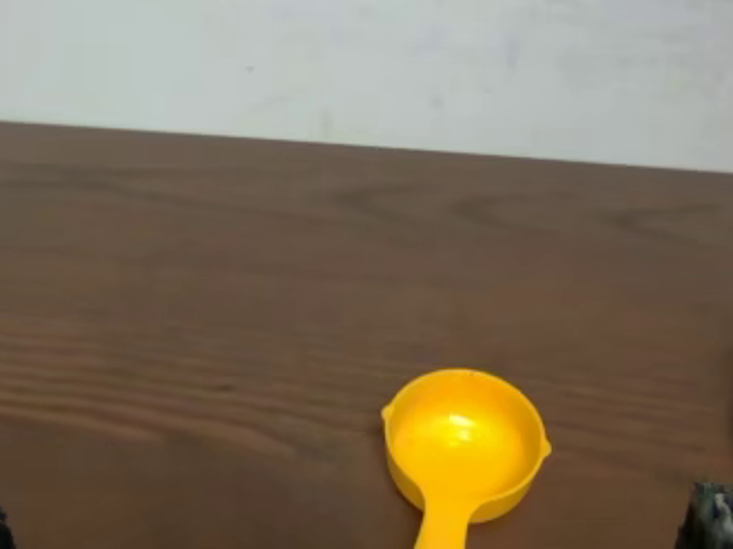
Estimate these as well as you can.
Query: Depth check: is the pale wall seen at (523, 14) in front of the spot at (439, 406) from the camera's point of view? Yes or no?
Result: No.
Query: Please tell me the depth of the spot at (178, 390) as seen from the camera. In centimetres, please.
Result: 34.7
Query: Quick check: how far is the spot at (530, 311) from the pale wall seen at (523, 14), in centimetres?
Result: 24.9
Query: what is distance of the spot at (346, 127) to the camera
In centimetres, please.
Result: 59.7
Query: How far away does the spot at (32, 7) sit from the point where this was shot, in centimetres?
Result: 55.4
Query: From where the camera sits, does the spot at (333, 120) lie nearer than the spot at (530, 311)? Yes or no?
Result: No.
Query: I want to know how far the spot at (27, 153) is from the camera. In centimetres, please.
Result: 56.5
